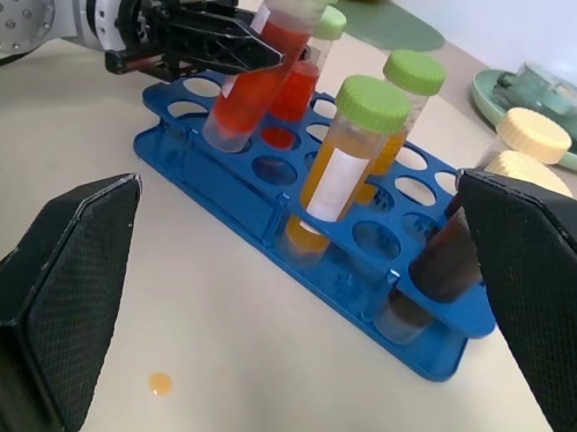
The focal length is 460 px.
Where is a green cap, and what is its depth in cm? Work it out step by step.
Position in the image: (369, 102)
Edges: (340, 88), (405, 120)
Span in the image = √((405 − 340)² + (120 − 88)²) = 72 px
True span ≈ 3.2 cm
Depth = focal length × true span ÷ span in the image = 460 × 3.2 ÷ 72 = 20.4 cm
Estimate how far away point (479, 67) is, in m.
0.649
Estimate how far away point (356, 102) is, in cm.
20.3
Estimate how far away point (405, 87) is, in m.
0.249
